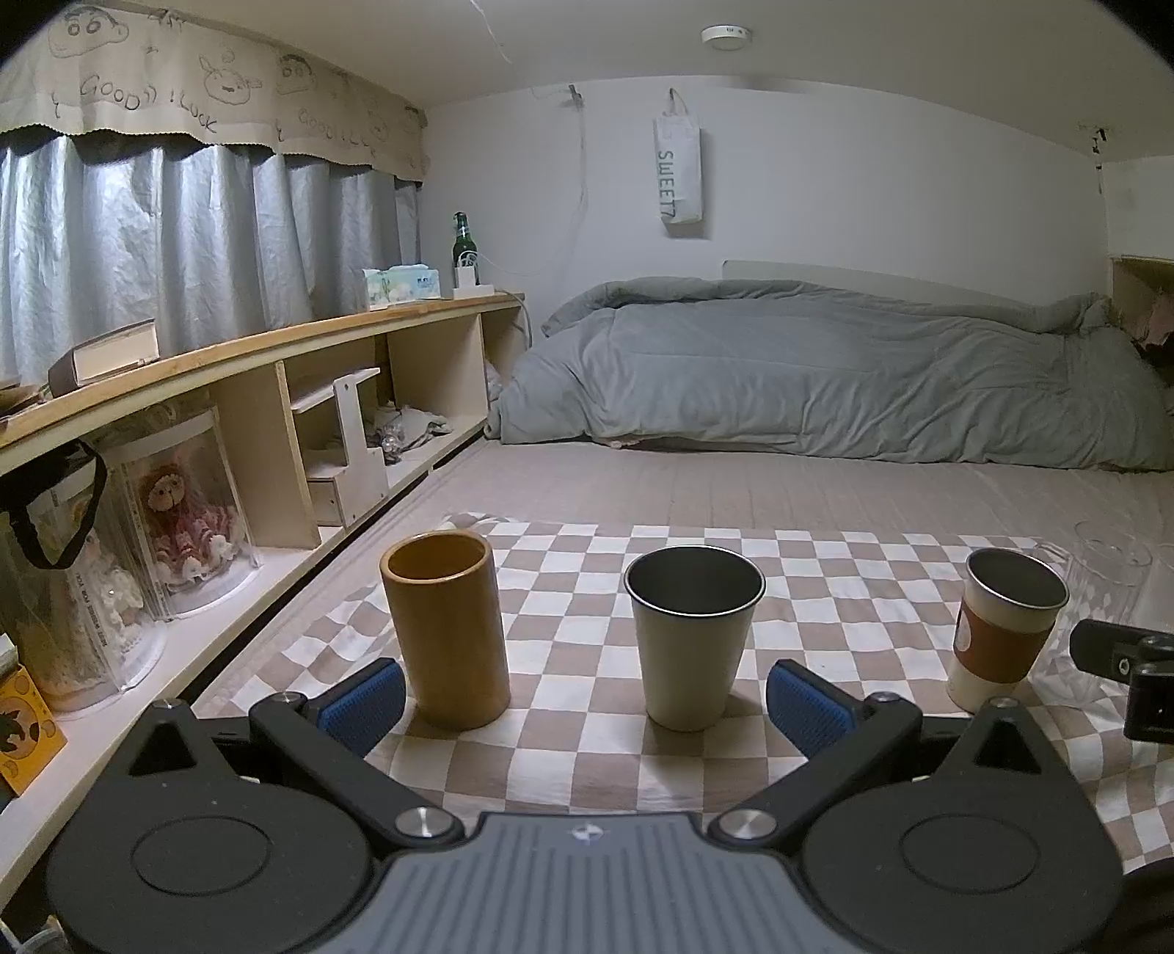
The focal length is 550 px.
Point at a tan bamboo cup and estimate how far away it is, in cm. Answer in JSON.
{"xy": [446, 632], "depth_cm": 31.5}
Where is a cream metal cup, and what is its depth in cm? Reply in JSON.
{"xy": [694, 637], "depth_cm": 29.4}
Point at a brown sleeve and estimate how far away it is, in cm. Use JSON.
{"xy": [1001, 637], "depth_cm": 27.7}
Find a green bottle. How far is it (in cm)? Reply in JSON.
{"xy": [464, 243], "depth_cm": 134.6}
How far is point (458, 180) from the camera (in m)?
1.32
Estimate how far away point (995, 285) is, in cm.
114.8
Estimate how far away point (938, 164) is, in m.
1.05
